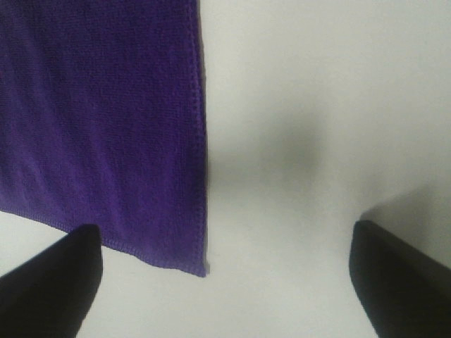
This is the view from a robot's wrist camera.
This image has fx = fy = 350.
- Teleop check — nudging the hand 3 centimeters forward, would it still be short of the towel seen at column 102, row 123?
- yes
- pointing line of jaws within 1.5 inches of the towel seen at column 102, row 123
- no
